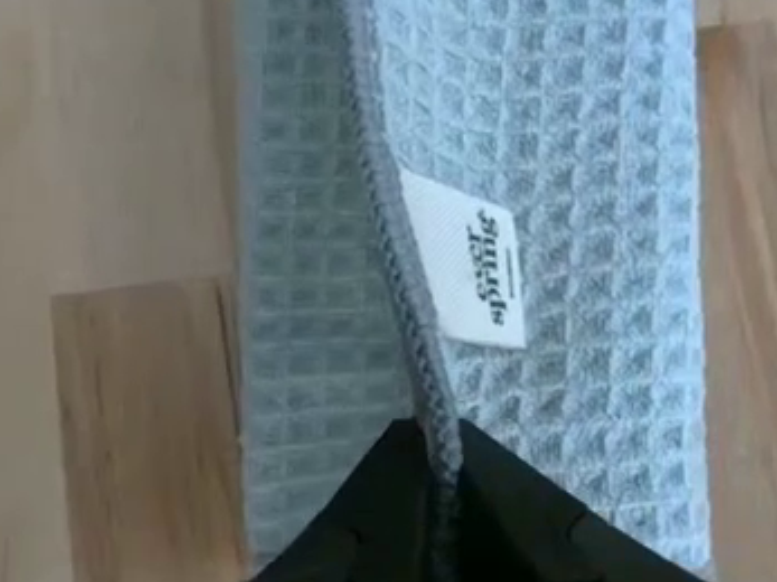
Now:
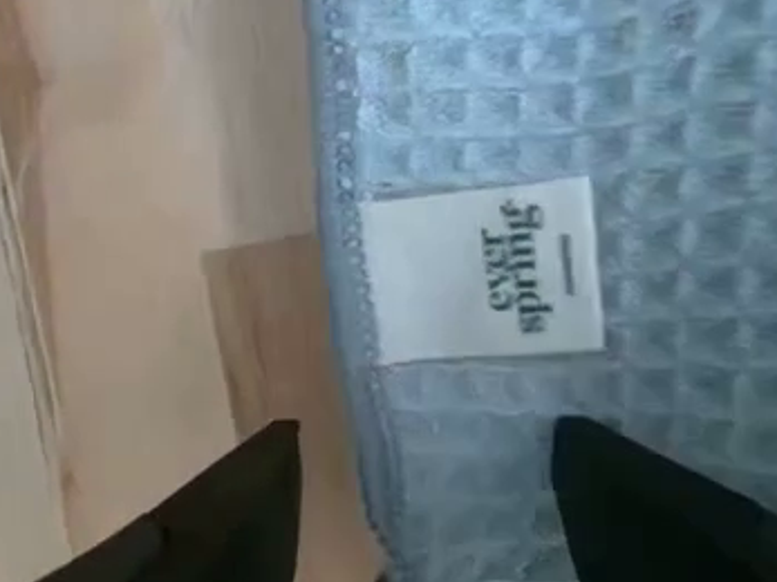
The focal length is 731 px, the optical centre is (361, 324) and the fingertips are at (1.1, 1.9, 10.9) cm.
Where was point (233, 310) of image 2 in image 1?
[77, 348]
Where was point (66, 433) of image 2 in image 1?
out of view
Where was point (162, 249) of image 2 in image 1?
[7, 293]
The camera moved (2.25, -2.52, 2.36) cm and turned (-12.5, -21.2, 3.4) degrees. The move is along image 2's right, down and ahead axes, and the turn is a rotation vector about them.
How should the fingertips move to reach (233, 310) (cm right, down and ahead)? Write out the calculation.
In image 1: (77, 348)
Lens distortion: small
With the camera's turn undone = (77, 348) rotated by (12.5, 21.2, -3.4) degrees = (357, 197)
Parallax in x = 357 − 233 = 124 px
Pixels from centre = 357 − 361 = -4 px
Depth = (focal length × move right − pixels from centre × move ahead) ÷ parallax = (731 × 2.25 − (-4) × 2.36) ÷ 124 = (1644.75 − (-9.44)) ÷ 124 = 1654.19 ÷ 124 = 13.3 cm
Right of the camera = (x − centre x) × depth ÷ focal length = (233 − 361) × 13.3 ÷ 731 = -2.3 cm
Down from the camera = (y − centre y) × depth ÷ focal length = (310 − 324) × 13.3 ÷ 731 = -0.3 cm
Offset = (right, down, depth) − fingertips = (-2.3, -0.3, 13.3) − (1.1, 1.9, 10.9) = (-3.4, -2.2, 2.4) cm
Between the fingers? no
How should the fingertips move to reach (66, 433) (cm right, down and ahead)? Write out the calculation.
In image 1: out of view, so can't triangulate
Depth by eye ≈ 15.9 cm
Right of the camera = (x − centre x) × depth ÷ focal length = (66 − 361) × 15.9 ÷ 731 = -6.4 cm
Down from the camera = (y − centre y) × depth ÷ focal length = (433 − 324) × 15.9 ÷ 731 = 2.4 cm
Offset = (right, down, depth) − fingertips = (-6.4, 2.4, 15.9) − (1.1, 1.9, 10.9) = (-7.5, 0.5, 5.0) cm
Between the fingers? no
